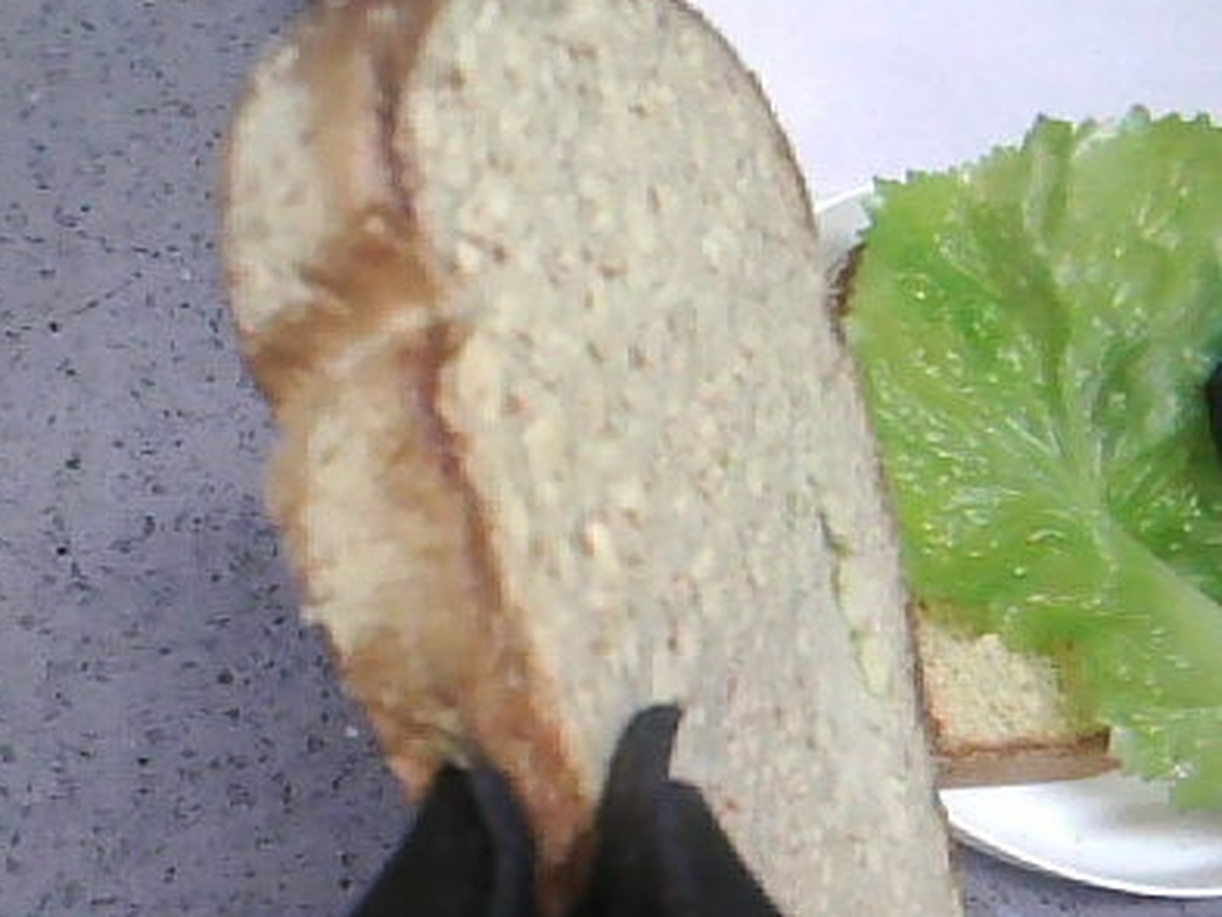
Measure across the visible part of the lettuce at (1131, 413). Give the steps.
Real span ≈ 14.7 cm
Endpoints: (1071, 127), (1213, 805)
Span in the image = sqrt((1213 - 1071)^2 + (805 - 127)^2) = 693 px
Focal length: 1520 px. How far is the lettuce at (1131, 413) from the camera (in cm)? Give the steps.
Depth = focal length * real span / span in the image = 1520 * 14.7 / 693 = 32.2 cm
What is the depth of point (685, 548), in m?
0.141
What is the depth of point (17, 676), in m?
0.282
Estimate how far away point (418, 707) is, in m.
0.116
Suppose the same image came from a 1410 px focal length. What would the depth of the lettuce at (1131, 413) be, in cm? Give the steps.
Depth = focal length * real span / span in the image = 1410 * 14.7 / 693 = 29.9 cm
